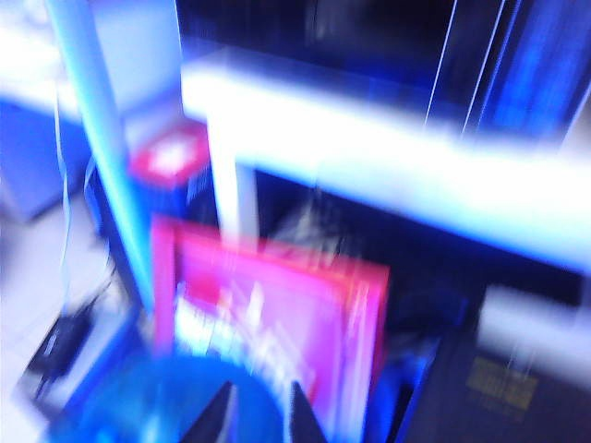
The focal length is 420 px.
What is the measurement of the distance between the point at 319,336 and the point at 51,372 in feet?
1.975

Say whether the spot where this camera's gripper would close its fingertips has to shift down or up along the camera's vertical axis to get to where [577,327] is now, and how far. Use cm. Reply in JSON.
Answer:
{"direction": "down", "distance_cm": 8.6}

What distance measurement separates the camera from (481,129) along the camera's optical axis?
1.277 feet

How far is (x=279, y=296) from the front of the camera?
0.598 meters

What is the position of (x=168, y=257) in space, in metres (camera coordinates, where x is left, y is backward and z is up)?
(0.210, -0.667, -0.060)

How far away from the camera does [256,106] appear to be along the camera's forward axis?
1.635 ft

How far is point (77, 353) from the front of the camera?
0.892m

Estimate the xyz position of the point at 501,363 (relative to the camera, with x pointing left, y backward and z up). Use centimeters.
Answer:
(-23.5, -49.4, -16.8)

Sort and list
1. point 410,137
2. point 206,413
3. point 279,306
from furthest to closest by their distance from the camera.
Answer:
point 279,306 > point 410,137 > point 206,413

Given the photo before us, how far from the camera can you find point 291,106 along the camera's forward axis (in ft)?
1.557

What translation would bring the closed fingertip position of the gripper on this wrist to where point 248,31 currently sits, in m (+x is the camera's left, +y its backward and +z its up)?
(0.049, -0.374, 0.247)

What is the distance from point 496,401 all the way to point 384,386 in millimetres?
236

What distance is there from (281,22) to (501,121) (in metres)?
0.246

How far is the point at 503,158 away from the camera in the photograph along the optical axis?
386mm

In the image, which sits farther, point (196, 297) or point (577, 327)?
point (196, 297)

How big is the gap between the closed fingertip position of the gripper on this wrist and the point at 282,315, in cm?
51.8

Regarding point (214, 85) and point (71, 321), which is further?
point (71, 321)

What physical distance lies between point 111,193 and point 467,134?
21.73 inches

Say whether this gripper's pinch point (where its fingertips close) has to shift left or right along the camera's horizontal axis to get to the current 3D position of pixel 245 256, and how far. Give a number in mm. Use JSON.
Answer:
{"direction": "left", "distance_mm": 72}

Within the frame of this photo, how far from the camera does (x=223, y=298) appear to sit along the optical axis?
654 mm

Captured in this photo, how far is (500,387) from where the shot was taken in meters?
0.470

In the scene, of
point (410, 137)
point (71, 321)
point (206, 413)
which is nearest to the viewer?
point (206, 413)

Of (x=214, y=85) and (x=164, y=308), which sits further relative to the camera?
(x=164, y=308)

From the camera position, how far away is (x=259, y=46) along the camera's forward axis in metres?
0.474

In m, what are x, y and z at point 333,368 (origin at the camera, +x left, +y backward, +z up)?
(-0.046, -0.581, -0.205)

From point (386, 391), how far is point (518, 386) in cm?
23.7

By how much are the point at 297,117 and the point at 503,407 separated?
38.5 cm
